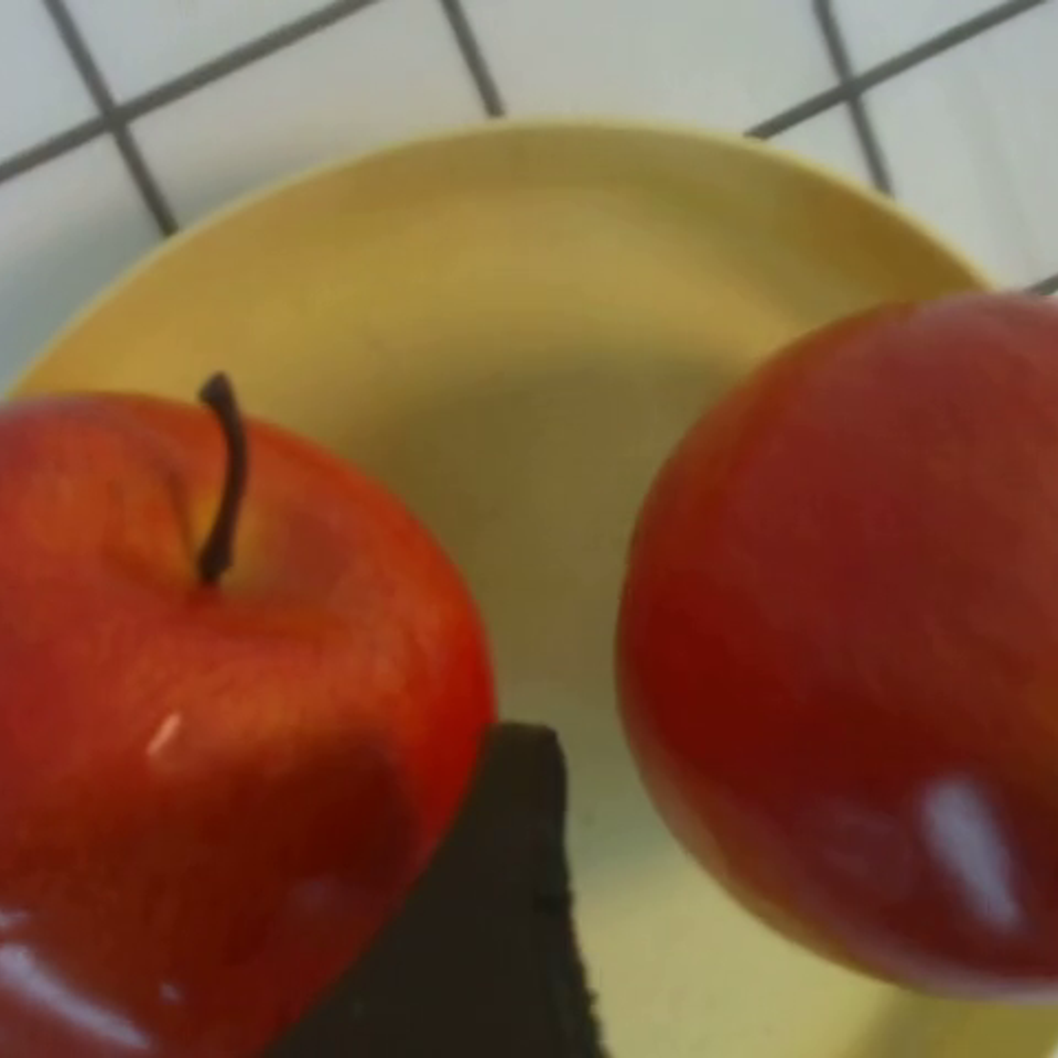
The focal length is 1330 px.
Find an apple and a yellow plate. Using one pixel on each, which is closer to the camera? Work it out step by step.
Apple: at (900, 622), depth ≈ 11.5 cm
Yellow plate: at (499, 309), depth ≈ 19.4 cm
Compare the depths: 11.5 < 19.4
Closer: apple
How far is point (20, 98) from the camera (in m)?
0.18
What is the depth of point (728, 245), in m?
0.19
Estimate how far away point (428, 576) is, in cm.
13.5
